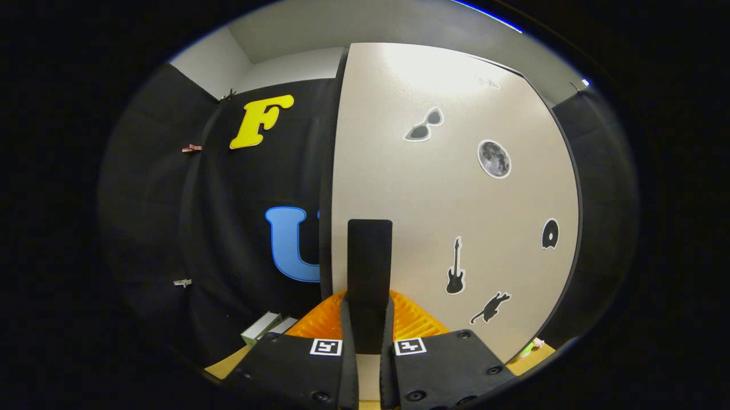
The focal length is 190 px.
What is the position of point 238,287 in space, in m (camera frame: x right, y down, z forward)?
(-0.420, 0.291, 0.442)

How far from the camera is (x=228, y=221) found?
45.5 centimetres

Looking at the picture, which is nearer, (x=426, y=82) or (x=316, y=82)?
(x=426, y=82)

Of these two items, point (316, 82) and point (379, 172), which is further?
point (316, 82)

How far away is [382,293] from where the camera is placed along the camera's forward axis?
4.77 inches

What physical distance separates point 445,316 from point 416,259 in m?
0.080

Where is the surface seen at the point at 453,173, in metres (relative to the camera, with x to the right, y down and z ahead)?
(0.079, -0.036, 0.148)

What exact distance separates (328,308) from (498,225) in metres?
0.169

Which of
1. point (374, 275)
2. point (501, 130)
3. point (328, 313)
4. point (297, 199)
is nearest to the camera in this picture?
point (328, 313)

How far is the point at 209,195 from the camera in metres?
0.421

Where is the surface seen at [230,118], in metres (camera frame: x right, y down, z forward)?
(-0.510, -0.389, 0.462)

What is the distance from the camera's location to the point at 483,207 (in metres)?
0.144

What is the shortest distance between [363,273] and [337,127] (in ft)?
0.490

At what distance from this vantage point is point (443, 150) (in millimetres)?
150

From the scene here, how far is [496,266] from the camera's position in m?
0.139

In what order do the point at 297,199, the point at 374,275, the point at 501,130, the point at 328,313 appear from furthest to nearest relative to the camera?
1. the point at 297,199
2. the point at 501,130
3. the point at 374,275
4. the point at 328,313

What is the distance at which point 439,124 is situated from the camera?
0.501 feet

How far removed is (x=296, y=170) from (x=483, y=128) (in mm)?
497

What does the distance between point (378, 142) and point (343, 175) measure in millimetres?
47

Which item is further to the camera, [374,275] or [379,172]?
[379,172]

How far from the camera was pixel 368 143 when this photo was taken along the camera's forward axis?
6.12 inches

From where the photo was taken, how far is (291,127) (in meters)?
0.513

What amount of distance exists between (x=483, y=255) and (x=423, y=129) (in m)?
0.147
